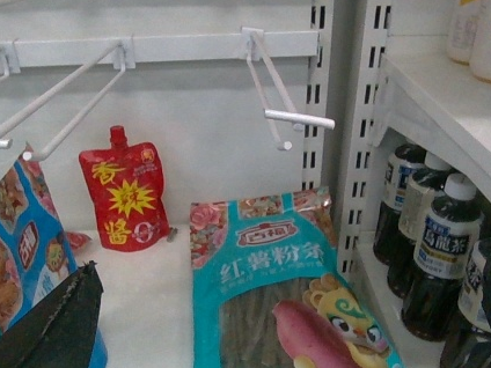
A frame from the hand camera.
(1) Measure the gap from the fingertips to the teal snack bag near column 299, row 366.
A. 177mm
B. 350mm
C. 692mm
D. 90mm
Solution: B
